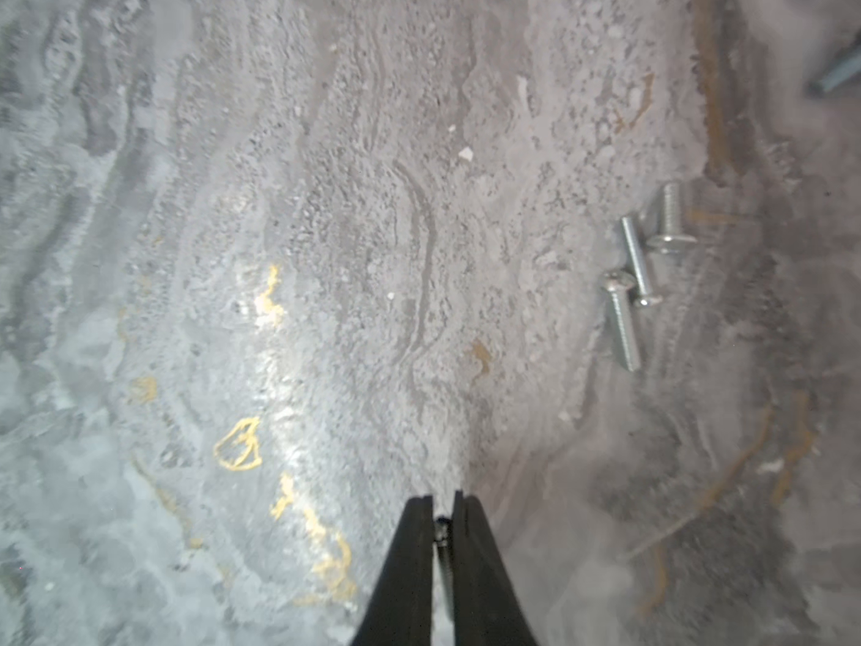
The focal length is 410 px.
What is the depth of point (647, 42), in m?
0.106
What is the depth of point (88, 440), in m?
0.123
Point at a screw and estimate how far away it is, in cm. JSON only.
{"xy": [618, 282], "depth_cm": 10.8}
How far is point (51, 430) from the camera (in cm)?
12.4
